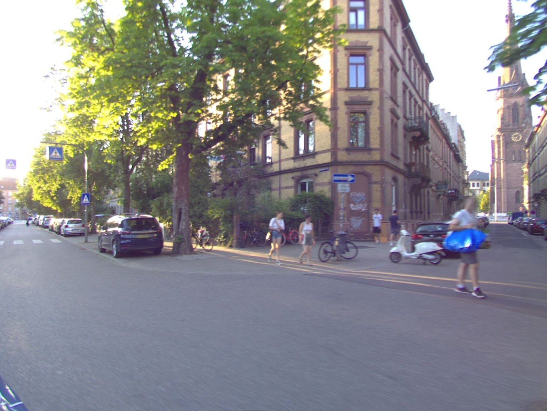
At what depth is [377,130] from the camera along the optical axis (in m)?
20.6

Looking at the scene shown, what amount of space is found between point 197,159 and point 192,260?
365 centimetres

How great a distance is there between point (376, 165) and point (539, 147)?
178 feet

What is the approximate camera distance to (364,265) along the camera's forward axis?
11357 mm

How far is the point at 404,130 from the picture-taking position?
2659cm

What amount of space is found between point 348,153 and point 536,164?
192 feet

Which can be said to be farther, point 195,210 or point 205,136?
point 195,210

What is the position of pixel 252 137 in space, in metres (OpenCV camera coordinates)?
(-1.10, -3.45, 17.92)

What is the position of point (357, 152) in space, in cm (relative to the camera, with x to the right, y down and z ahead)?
(497, -303, 2048)

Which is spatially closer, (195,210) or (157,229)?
(157,229)

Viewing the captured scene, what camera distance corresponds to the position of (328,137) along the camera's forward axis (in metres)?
20.8

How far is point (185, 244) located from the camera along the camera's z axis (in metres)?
13.8

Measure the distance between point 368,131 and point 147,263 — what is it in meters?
14.8

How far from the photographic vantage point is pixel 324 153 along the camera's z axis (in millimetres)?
20974

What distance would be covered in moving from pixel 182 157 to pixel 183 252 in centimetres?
375

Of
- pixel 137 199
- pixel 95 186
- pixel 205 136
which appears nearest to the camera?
pixel 205 136

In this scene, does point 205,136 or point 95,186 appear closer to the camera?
point 205,136

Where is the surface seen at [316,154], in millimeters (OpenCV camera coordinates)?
(2687, -3081, 21523)

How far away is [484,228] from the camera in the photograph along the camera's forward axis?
6.63m

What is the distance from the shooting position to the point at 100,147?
76.4ft

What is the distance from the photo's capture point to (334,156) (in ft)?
67.1

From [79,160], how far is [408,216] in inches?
1038

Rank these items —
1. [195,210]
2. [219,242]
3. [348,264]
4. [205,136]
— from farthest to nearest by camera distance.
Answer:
[195,210] → [219,242] → [205,136] → [348,264]
